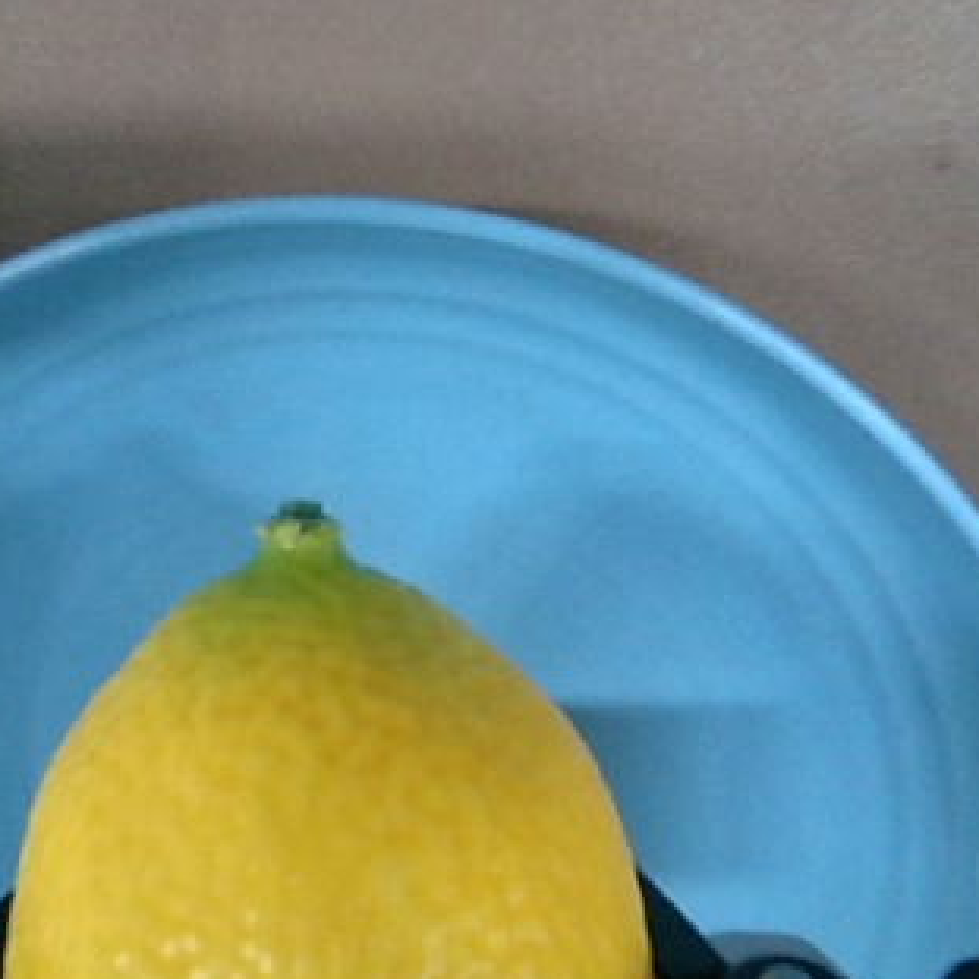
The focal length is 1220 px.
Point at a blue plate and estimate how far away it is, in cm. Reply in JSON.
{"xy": [794, 646], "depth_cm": 15.7}
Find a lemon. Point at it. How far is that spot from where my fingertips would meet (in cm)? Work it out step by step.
Where the fingertips would meet: pixel (349, 842), depth ≈ 16.4 cm
Lemon: pixel (328, 911), depth ≈ 9.0 cm
Ahead = object depth - fingertip depth = 9.0 - 16.4 = -7.4 cm
Right of the fingertips ≈ 0.3 cm
Down from the fingertips ≈ -2.2 cm
Distance = √(ahead² + right² + down²) = √((-7.4)² + 0.3² + (-2.2)²) = 7.7 cm
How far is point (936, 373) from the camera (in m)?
0.160
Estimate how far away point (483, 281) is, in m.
0.145
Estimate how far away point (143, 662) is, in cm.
11.2
